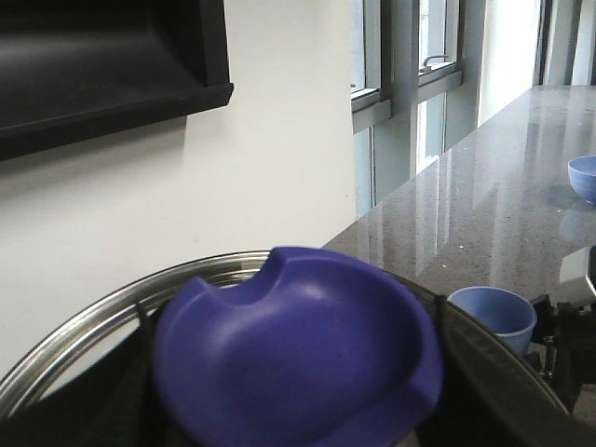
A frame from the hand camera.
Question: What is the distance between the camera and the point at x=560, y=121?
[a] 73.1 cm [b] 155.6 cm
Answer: b

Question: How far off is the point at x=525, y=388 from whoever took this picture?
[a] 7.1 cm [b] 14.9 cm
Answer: a

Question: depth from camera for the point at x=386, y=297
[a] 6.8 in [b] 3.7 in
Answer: b

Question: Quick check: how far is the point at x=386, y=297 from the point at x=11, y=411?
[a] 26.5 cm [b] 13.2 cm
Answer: b

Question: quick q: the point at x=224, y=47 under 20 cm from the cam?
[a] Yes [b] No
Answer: b

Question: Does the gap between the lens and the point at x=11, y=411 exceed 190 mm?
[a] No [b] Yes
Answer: a

